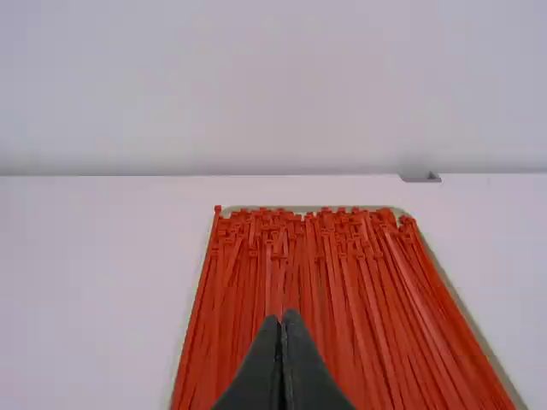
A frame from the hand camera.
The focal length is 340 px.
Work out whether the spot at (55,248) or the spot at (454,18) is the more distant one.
The spot at (454,18)

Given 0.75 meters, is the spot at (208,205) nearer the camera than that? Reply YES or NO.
YES

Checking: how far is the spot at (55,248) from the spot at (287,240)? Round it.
Roughly 0.28 meters

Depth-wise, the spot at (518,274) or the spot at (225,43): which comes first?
The spot at (518,274)

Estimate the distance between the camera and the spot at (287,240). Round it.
Roughly 0.41 meters

